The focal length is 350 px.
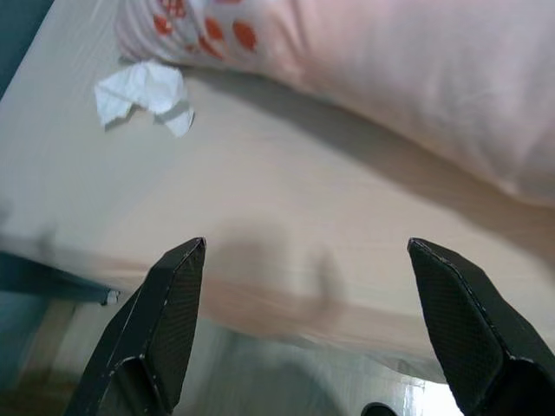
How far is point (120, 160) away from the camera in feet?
1.25

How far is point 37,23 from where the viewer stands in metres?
0.59

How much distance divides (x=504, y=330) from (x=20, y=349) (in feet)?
3.47

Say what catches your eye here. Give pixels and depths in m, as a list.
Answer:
- tissue [143, 91]: 0.386 m

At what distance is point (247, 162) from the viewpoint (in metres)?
0.32

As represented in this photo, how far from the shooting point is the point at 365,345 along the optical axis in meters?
0.27

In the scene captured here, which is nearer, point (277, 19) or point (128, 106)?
point (277, 19)

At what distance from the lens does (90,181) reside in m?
0.39

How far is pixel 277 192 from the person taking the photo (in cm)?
29.9

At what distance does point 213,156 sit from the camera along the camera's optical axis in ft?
1.11

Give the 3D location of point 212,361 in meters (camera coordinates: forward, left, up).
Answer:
(0.703, 0.122, -0.316)

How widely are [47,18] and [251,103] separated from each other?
1.492 feet

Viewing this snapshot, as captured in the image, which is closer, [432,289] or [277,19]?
[432,289]

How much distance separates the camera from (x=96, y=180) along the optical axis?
384 millimetres

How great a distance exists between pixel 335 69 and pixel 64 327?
0.91 meters

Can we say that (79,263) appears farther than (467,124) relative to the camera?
Yes

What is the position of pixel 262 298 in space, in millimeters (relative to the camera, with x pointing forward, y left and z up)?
(290, 9, -78)

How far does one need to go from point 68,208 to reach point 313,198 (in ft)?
0.91
